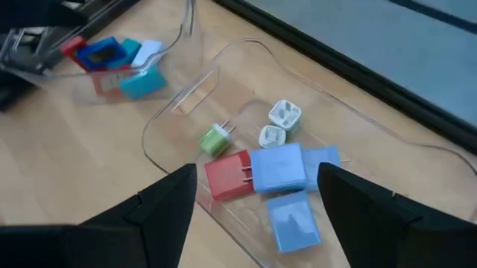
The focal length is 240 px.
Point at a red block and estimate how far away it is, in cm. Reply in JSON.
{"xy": [226, 174], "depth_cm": 29.0}
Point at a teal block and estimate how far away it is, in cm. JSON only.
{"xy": [147, 81], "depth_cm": 37.4}
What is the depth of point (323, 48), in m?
0.360
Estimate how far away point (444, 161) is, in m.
0.279
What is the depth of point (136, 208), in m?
0.065
